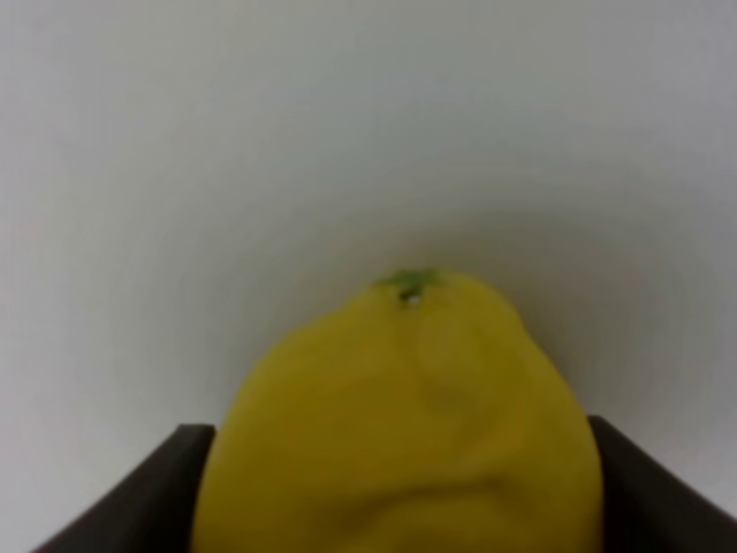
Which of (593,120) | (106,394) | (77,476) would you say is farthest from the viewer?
(106,394)

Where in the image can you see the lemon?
[397,415]

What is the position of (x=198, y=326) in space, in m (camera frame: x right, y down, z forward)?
(-0.034, 0.009, 0.140)

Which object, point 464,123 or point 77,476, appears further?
point 464,123

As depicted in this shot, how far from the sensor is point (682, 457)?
105 mm

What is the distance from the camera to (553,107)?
0.121 m

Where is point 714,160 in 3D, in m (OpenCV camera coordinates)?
(0.060, -0.021, 0.122)

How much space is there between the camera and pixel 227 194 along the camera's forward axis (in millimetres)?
130

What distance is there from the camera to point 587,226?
0.128m

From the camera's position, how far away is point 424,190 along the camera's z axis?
0.418 ft

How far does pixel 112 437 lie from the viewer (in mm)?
111

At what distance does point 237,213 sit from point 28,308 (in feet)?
0.158

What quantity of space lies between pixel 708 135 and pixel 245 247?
0.279 ft

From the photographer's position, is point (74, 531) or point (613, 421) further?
point (613, 421)

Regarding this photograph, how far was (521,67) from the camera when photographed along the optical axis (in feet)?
0.391

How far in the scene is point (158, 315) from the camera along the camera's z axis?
13.9cm

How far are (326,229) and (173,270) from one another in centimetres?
3.1

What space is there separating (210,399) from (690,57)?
11.0cm
